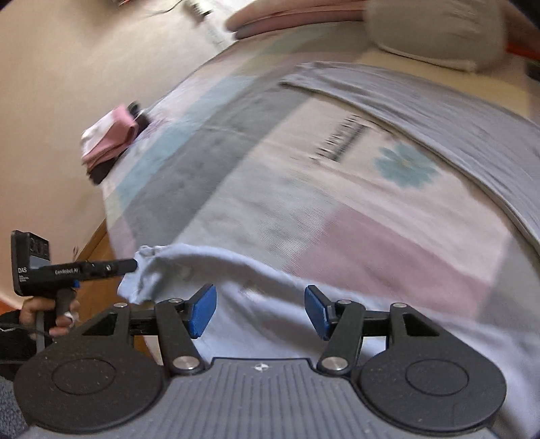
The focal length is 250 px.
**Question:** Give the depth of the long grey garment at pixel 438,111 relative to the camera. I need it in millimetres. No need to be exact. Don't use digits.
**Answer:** two hundred forty-seven millimetres

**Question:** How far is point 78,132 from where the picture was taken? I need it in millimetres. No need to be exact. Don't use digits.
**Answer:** one thousand two hundred twenty-nine millimetres

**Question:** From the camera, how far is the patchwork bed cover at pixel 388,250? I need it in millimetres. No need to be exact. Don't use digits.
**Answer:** two hundred four millimetres

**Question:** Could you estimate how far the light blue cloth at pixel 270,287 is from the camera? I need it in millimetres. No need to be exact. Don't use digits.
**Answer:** two hundred thirty-three millimetres

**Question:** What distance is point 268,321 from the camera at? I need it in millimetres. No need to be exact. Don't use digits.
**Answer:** two hundred twenty millimetres

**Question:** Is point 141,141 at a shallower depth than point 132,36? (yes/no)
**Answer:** yes

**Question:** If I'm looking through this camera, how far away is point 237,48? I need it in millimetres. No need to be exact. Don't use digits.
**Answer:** eight hundred sixty-one millimetres

